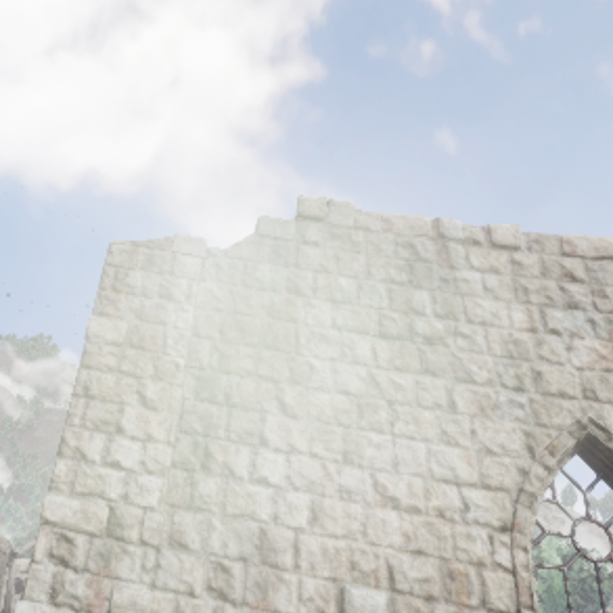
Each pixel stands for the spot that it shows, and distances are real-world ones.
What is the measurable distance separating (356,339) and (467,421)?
160 centimetres

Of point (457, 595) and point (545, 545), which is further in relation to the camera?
point (545, 545)

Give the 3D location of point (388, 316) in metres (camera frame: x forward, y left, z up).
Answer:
(9.44, -1.00, -0.09)

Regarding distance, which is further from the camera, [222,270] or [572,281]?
[572,281]

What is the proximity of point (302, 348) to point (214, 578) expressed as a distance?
290cm

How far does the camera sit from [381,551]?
322 inches

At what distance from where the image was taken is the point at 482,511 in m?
8.59

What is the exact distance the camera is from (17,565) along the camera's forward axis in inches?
1803

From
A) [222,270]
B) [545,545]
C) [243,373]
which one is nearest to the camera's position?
[243,373]

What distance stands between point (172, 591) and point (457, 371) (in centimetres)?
435

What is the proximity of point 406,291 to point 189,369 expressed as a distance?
10.5ft

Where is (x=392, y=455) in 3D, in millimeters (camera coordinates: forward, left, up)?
(8669, -920, -1713)

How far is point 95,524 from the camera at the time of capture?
7.40 m

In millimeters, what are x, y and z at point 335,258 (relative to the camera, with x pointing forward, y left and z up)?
(9734, -345, 712)

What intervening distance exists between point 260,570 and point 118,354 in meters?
2.89

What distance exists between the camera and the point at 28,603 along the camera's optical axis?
6983mm

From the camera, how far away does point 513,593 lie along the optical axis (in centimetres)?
827

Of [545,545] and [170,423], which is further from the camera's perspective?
[545,545]

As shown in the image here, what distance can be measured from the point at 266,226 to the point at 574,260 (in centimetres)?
430

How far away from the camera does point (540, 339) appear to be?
31.6 feet

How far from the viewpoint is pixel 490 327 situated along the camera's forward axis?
9.62 metres

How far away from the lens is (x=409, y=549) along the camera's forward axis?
325 inches

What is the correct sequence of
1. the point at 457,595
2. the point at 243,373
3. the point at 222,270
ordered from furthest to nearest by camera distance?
the point at 222,270, the point at 243,373, the point at 457,595
